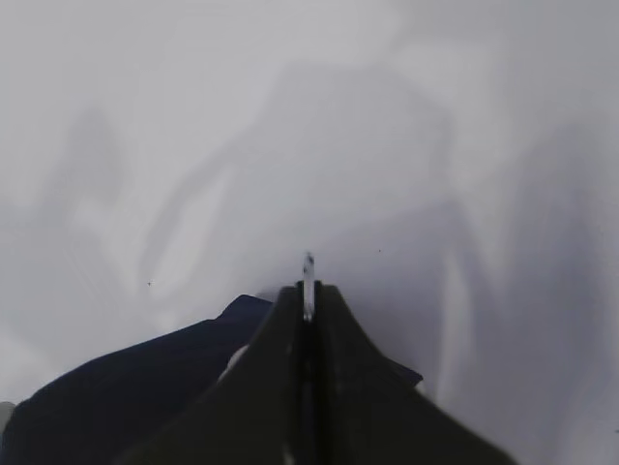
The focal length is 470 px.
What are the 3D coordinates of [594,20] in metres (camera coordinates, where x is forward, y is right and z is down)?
(0.314, 0.186, -0.127)

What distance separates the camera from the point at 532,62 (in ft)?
1.047

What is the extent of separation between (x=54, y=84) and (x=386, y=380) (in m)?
0.423

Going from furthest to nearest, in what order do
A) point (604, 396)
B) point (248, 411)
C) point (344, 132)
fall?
point (344, 132)
point (604, 396)
point (248, 411)

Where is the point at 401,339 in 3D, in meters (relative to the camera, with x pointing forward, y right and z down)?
(0.309, 0.059, 0.081)

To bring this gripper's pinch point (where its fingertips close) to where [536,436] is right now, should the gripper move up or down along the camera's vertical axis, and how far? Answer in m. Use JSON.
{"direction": "down", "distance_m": 0.106}

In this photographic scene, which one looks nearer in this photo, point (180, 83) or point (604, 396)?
point (604, 396)

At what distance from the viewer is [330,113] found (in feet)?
1.135

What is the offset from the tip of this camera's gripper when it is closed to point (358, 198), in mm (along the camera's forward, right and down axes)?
(210, 34, -37)

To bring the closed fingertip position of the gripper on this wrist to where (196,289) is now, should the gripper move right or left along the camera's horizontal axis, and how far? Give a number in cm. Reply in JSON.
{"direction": "left", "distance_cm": 8.3}

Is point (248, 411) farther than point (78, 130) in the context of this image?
No

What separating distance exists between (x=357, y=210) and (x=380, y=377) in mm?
255

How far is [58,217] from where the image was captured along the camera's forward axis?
383 mm

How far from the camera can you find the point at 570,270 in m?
0.294

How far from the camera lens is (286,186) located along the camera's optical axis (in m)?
0.345

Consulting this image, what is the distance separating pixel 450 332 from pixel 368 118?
155 millimetres

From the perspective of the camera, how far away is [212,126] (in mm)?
366

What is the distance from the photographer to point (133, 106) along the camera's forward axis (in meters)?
0.385

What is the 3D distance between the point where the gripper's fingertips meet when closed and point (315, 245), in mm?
212

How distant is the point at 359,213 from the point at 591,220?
144 millimetres

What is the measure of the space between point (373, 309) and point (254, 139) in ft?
0.496

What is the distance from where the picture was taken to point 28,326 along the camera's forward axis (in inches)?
14.61

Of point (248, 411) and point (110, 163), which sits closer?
point (248, 411)

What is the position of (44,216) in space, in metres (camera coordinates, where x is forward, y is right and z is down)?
(0.386, -0.216, 0.002)

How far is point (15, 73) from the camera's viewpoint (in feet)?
1.368

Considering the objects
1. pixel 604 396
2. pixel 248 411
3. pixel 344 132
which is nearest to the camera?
pixel 248 411

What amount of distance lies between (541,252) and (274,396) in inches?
10.70
